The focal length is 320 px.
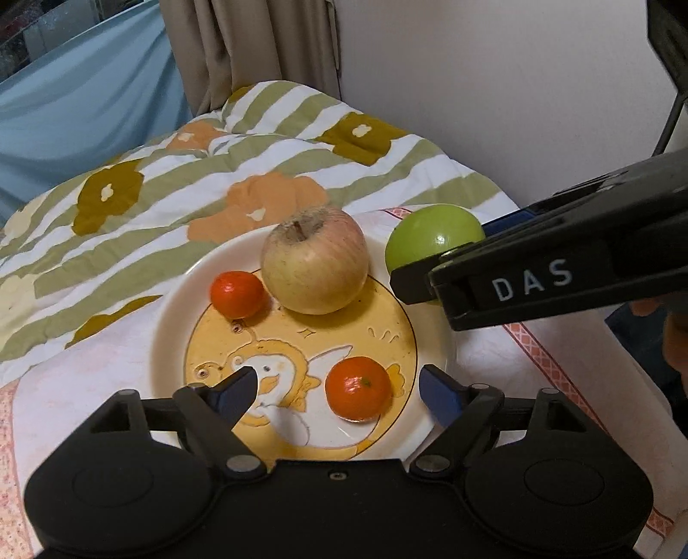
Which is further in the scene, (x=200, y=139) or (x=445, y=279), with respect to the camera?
(x=200, y=139)

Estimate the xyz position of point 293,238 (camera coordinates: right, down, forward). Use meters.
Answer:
(-0.027, -0.037, 0.194)

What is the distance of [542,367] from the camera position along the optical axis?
195 millimetres

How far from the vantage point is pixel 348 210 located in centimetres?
58.0

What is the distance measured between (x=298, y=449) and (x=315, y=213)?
146 millimetres

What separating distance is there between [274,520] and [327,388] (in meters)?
0.125

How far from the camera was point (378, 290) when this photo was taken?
0.234 meters

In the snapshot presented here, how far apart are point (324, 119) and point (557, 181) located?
0.640 m

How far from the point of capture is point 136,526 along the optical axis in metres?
0.036

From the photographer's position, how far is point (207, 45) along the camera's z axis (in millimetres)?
717

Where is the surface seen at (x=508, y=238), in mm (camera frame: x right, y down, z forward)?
(45, -16, 76)

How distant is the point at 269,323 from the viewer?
226mm

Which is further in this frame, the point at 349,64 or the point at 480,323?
the point at 349,64

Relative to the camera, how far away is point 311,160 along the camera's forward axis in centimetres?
65.2

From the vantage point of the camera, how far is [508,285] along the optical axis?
0.247ft

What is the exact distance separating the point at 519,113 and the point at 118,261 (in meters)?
0.970

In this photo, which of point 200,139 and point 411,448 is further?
point 200,139
